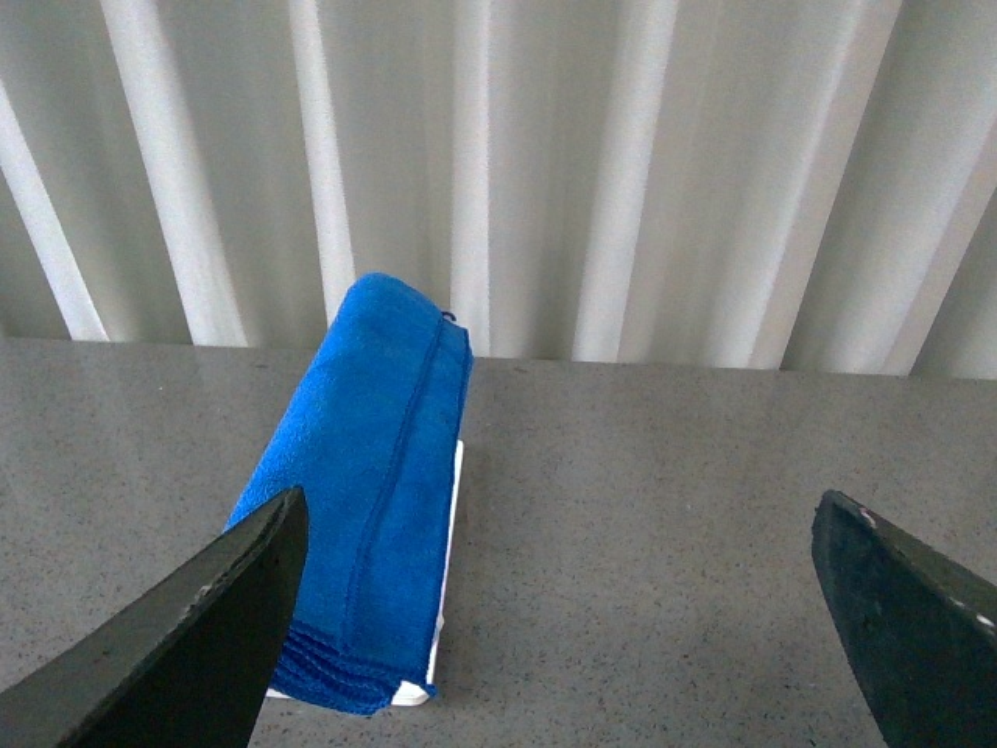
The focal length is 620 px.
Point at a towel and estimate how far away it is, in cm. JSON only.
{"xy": [365, 468], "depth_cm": 32.6}
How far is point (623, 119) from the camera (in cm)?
57.2
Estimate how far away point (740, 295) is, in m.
0.684
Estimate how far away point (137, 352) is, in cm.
68.4
